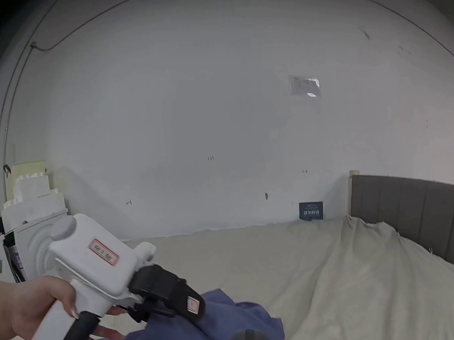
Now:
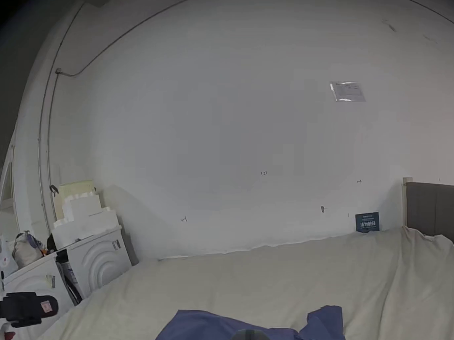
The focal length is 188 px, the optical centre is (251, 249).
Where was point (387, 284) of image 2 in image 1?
[322, 263]
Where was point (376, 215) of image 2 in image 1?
[320, 204]
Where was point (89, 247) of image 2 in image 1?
[35, 230]
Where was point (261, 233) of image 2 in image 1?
[204, 217]
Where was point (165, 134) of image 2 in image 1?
[119, 115]
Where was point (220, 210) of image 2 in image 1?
[164, 194]
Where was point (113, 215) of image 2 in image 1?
[60, 198]
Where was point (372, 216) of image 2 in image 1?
[316, 205]
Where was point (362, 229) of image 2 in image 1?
[305, 217]
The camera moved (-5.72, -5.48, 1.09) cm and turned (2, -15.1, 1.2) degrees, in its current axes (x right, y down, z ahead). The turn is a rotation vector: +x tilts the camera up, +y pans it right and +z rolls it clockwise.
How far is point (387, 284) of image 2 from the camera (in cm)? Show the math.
Match in image 1: (322, 263)
Lens distortion: too large to triangulate
Depth by eye ~ 49.8 cm
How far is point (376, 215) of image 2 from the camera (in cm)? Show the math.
Match in image 1: (320, 204)
Lens distortion: too large to triangulate
Depth by eye ~ 108.4 cm
